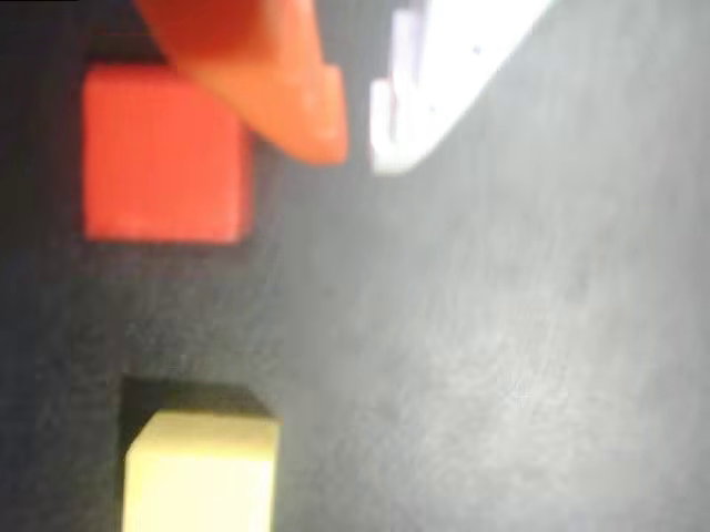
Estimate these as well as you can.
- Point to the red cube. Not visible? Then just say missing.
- (165, 156)
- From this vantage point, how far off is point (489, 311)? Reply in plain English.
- That's 17.3 centimetres.
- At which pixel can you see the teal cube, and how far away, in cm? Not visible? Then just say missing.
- missing
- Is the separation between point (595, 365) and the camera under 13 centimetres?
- No.
